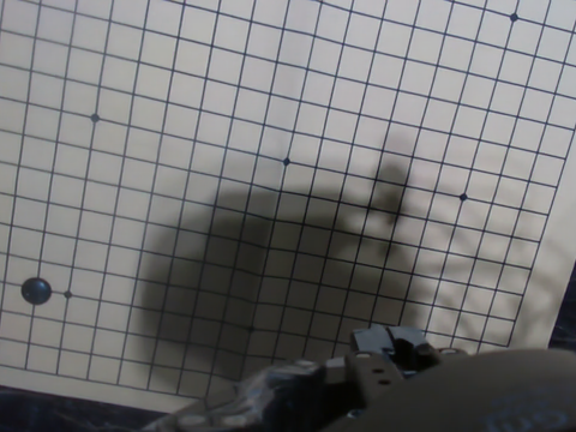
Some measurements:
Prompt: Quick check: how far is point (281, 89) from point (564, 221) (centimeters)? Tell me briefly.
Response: The direct distance between point (281, 89) and point (564, 221) works out to 24.7 centimeters.

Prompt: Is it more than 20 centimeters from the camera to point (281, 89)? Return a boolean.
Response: true

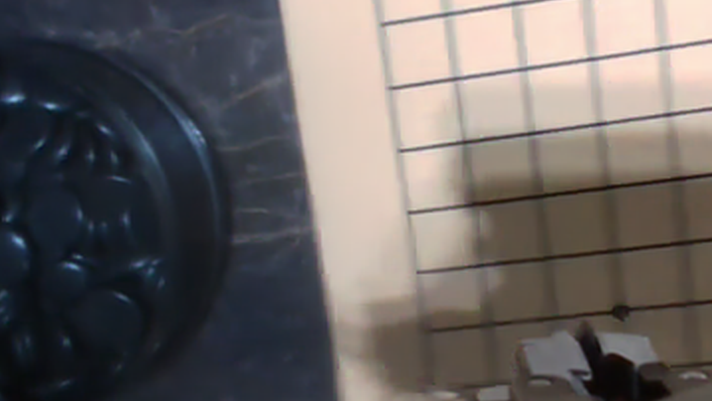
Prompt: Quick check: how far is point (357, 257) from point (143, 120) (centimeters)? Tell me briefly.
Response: The direct distance between point (357, 257) and point (143, 120) works out to 9.0 centimeters.

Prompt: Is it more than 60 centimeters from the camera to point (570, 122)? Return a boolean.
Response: false

